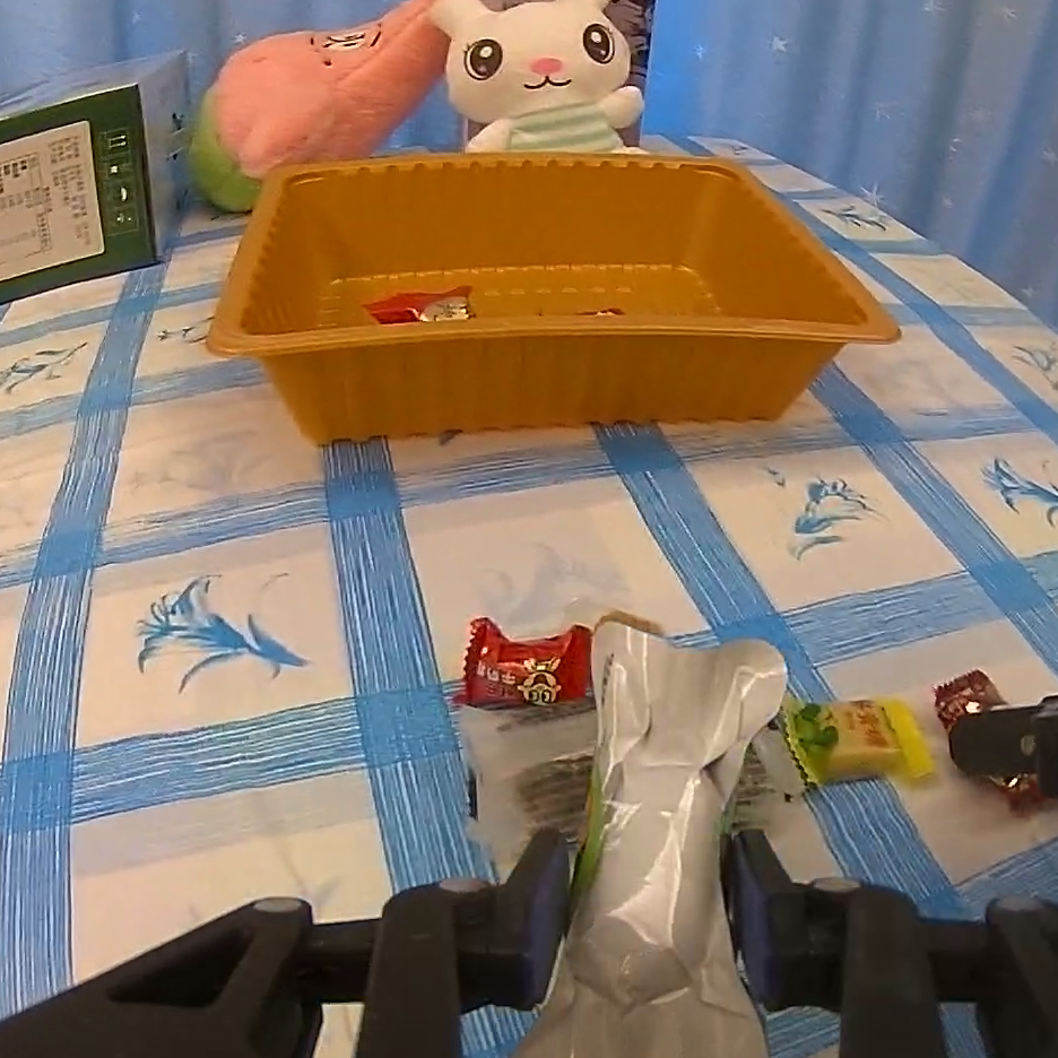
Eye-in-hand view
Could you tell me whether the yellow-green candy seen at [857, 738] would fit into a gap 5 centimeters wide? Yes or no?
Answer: Yes
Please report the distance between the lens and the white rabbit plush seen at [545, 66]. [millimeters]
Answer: 446 millimeters.
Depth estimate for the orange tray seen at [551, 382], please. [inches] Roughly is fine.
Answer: Looks like 13 inches.
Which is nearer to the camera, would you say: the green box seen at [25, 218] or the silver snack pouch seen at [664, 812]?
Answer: Going with the silver snack pouch.
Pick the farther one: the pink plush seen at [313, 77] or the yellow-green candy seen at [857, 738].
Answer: It's the pink plush.
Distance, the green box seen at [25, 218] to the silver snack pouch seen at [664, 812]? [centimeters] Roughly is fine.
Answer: The distance is about 55 centimeters.
